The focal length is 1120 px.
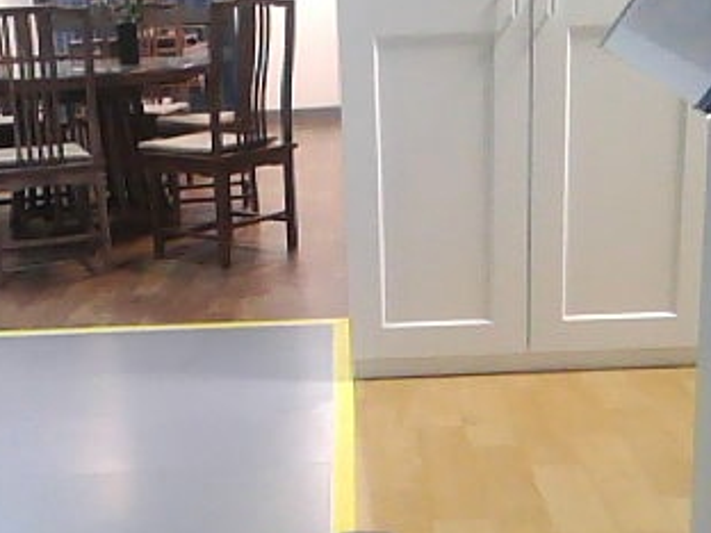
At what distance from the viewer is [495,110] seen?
8.916ft

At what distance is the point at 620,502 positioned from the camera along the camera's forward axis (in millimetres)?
2249

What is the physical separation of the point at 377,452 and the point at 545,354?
2.120ft

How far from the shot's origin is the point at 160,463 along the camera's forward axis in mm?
2180

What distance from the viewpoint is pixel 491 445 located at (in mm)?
2500

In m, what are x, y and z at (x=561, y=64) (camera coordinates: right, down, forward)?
(0.477, -0.465, 2.678)

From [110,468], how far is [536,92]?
4.285 ft

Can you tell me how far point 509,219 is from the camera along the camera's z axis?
2.81 meters

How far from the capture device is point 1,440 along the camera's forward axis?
2.42 metres

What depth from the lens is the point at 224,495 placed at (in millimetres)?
2081

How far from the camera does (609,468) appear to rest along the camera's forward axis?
7.811 feet

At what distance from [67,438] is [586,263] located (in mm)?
1345

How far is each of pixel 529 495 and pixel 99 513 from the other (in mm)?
858

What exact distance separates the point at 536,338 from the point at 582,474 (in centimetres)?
60.5

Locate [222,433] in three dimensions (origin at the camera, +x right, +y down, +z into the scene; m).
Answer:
(-0.294, 0.371, 2.464)

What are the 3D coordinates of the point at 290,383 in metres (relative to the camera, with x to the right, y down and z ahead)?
(-0.164, 0.298, 2.828)

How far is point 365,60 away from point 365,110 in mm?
116

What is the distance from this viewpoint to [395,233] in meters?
2.84
